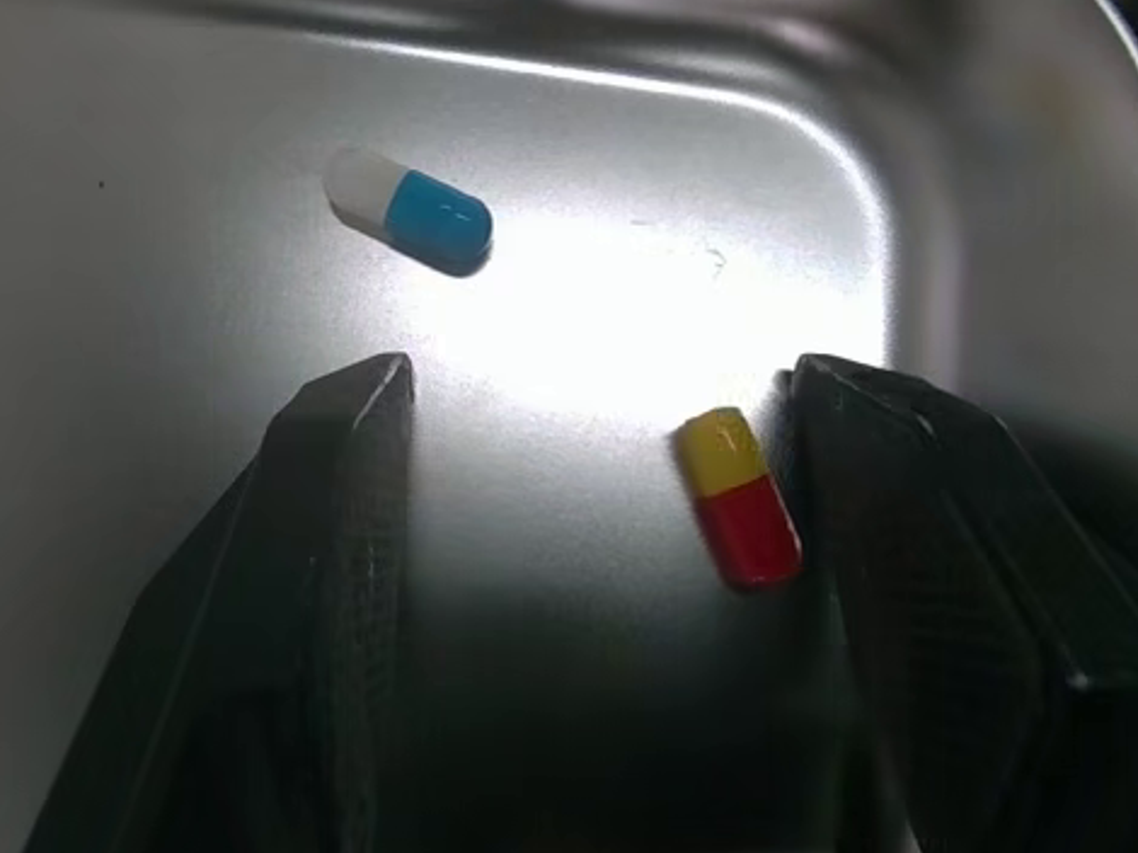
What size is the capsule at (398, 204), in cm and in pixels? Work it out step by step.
Actual span ≈ 2.1 cm
Endpoints: (326, 168), (487, 248)
Span in the image = √((487 − 326)² + (248 − 168)²) = 180 px
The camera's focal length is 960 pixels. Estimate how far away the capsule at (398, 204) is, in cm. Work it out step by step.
Depth = focal length × actual span / span in the image = 960 × 2.1 / 180 = 11.2 cm
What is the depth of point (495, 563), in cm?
9.9
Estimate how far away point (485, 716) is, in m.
0.10
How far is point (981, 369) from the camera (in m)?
0.10
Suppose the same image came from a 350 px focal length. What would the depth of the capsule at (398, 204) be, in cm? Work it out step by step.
Depth = focal length × actual span / span in the image = 350 × 2.1 / 180 = 4.1 cm
